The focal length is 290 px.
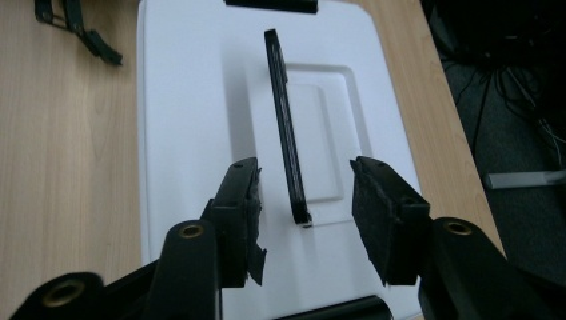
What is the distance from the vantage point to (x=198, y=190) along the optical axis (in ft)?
0.535

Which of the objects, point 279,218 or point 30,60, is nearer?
point 279,218

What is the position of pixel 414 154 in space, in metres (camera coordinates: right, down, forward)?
(0.180, -0.008, 0.395)

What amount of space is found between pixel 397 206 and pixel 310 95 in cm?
14.2

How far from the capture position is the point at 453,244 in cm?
6.2

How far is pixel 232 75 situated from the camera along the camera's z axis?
0.189 meters

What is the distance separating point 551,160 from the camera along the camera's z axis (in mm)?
1439

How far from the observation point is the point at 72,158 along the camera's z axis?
0.277m

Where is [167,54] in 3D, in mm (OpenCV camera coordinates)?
(-71, -66, 180)

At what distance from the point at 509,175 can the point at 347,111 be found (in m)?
1.461

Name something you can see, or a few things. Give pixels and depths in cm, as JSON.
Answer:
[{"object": "slim black handle", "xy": [286, 126], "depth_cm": 16.1}]

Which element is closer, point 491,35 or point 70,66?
point 70,66

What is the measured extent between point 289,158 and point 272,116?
0.043m

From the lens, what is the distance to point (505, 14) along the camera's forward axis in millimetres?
1249

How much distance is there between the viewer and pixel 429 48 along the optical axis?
0.467 meters

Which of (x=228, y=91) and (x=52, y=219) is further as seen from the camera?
(x=52, y=219)

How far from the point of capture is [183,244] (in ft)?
0.207

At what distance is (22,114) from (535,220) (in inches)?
68.92
